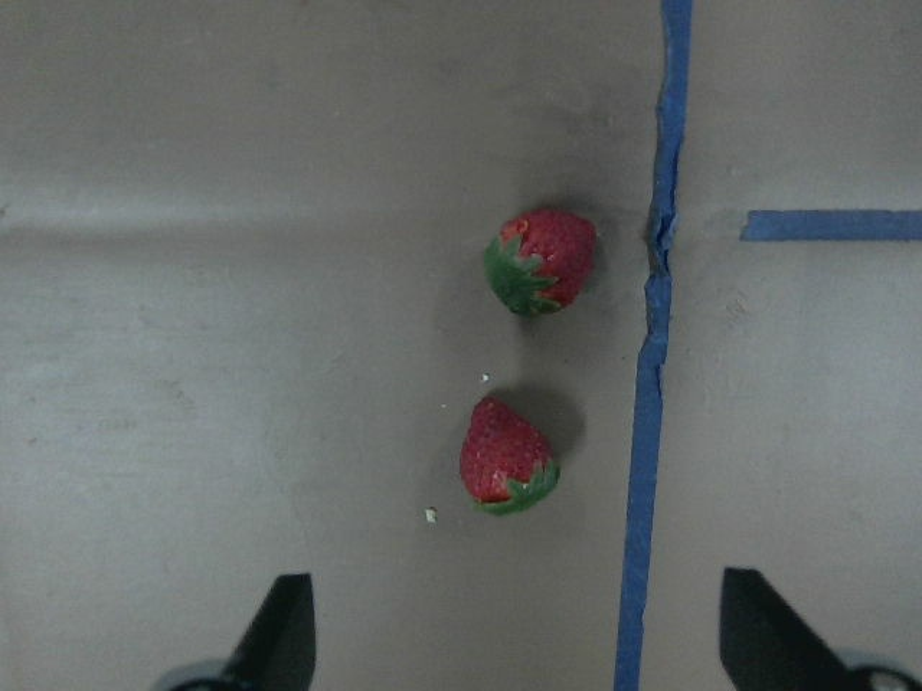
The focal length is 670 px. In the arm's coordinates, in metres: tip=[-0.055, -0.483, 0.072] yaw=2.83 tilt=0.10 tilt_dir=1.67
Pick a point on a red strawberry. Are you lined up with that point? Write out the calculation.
Red strawberry: at (510, 474)
Going straight down, the gripper lands at: (495, 499)
Offset right in the picture ≈ 0.005 m
Offset up in the picture ≈ 0.009 m
Picture right, in the arm's axes = (cos(yaw), sin(yaw)) = (cos(2.83), sin(2.83)) = (-0.952, 0.307)
Picture up, in the arm's axes = (-sin(yaw), cos(yaw)) = (-0.307, -0.952)
Move = offset right × picture right + offset up × picture up = 0.005 × (-0.952, 0.307) + 0.009 × (-0.307, -0.952) = (-0.008, -0.007) m
New position = tip + move = (-0.055, -0.483) + (-0.008, -0.007) = (-0.063, -0.490) m
Distance to move = √((-0.008)² + (-0.007)²) = 0.011 m
Lined up (within 0.02 m)? 0.011 < 0.02, so yes
